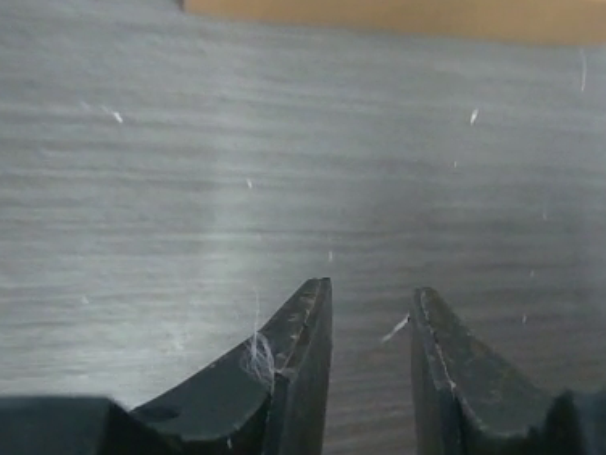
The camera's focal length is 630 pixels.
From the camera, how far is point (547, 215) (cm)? About 36.5 cm
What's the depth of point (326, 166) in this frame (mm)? About 321 mm
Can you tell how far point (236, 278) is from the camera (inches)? About 12.3 in
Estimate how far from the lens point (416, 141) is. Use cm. About 33.5 cm
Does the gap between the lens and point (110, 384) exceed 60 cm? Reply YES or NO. NO
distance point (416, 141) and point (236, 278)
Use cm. About 11.9 cm
